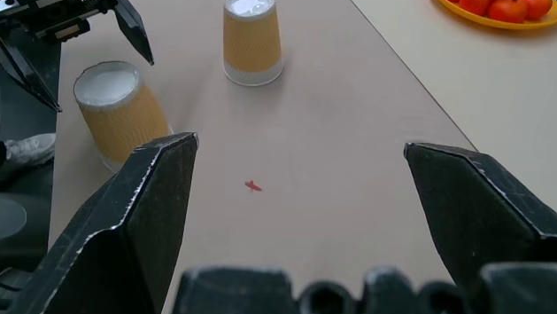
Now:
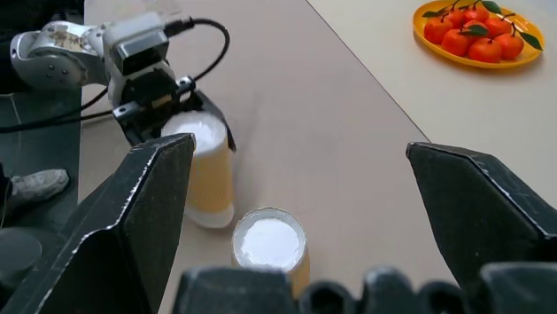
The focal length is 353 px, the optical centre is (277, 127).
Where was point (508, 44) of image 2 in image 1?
[535, 2]
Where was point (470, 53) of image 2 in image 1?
[491, 12]
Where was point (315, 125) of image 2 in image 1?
[317, 88]
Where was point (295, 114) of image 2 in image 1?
[295, 76]
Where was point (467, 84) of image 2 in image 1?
[485, 46]
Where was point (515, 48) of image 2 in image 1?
[543, 6]
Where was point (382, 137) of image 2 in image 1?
[390, 102]
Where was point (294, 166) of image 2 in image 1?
[293, 132]
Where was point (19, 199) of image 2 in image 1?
[14, 163]
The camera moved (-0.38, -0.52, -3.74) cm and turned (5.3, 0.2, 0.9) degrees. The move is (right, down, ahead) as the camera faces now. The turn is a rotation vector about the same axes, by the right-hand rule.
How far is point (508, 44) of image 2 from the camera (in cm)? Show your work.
In image 1: (535, 2)
Lens distortion: small
With the camera's turn undone = (535, 2) rotated by (-5.3, -0.2, -0.9) degrees = (524, 34)
Disparity in x = 524 − 508 = 16 px
Pixels from centre = 524 − 277 = 247 px
Depth = (focal length × move right − pixels from centre × move ahead) ÷ disparity = (353 × (-0.38) − 247 × (-3.74)) ÷ 16 = (-134.14 − (-923.78)) ÷ 16 = 789.64 ÷ 16 = 49.4 cm
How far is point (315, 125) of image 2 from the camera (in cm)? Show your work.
In image 1: (317, 88)
Lens distortion: small
With the camera's turn undone = (317, 88) rotated by (-5.3, -0.2, -0.9) degrees = (315, 120)
Disparity in y = 120 − 125 = -5 px, too small to triangulate
Depth by eye ≈ 43.0 cm
